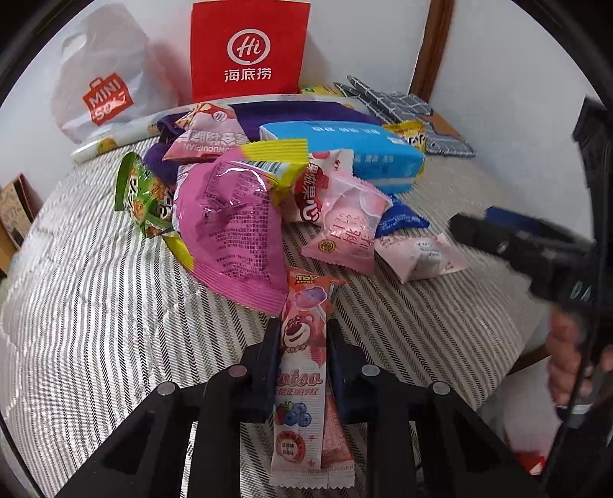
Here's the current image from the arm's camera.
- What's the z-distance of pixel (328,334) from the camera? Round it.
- 10 cm
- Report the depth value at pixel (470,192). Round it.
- 30 cm
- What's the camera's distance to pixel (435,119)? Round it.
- 47 cm
